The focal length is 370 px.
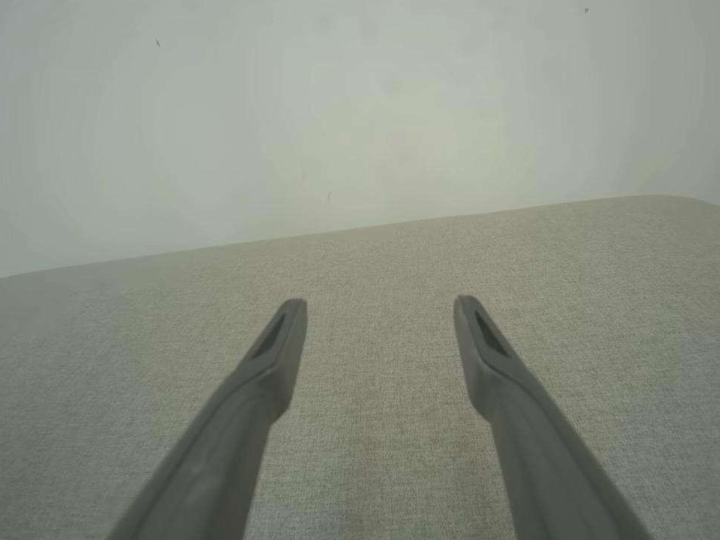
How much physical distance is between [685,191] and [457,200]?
0.37 m

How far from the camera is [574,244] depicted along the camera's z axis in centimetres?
32.2

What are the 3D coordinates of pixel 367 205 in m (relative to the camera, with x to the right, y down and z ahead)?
(0.015, -0.109, 0.631)

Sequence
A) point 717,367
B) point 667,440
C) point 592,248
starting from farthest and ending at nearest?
point 592,248, point 717,367, point 667,440

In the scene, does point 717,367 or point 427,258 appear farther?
point 427,258

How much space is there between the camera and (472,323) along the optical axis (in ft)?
0.30

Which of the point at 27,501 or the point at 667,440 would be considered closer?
the point at 667,440

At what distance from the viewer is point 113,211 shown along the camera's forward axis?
2.264 ft

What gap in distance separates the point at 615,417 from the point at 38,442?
33.7cm

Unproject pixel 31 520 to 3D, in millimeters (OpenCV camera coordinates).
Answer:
(-173, 131, 188)

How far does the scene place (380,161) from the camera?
1.954 ft

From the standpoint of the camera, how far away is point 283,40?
536 mm

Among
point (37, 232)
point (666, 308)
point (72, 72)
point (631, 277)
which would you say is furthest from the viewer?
point (37, 232)

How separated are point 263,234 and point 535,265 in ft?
1.62

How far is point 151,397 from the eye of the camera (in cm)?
24.4

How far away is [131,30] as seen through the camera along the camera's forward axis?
1.813 feet

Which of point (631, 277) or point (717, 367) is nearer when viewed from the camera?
point (717, 367)

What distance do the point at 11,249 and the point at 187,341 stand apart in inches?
28.28

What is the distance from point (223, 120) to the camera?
0.60 meters

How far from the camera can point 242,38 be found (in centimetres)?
54.1

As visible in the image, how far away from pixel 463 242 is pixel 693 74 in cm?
45.4

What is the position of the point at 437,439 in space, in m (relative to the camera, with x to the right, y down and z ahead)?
(0.040, 0.088, 0.182)

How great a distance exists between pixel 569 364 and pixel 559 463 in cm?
17.6
